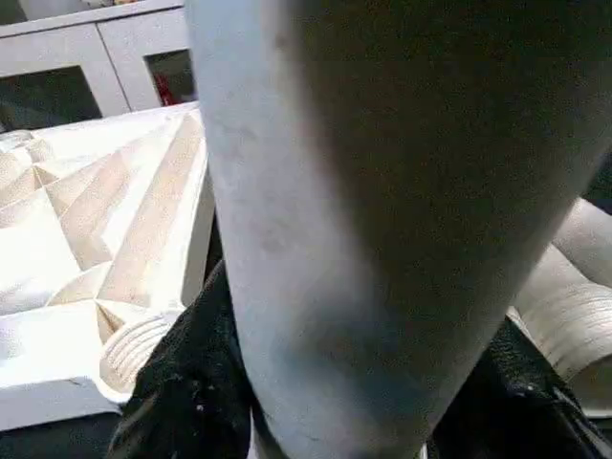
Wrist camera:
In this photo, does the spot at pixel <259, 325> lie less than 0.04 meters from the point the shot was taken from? no
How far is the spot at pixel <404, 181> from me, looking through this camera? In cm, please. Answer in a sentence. The spot at pixel <404, 181> has a depth from the camera of 4 centimeters.
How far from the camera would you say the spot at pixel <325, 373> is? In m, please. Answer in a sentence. The z-distance from the camera to the spot at pixel <325, 373> is 0.06 meters.
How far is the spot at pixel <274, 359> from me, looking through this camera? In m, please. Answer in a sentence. In this image, the depth of the spot at pixel <274, 359> is roughly 0.07 meters.
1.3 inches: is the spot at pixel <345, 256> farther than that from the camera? yes
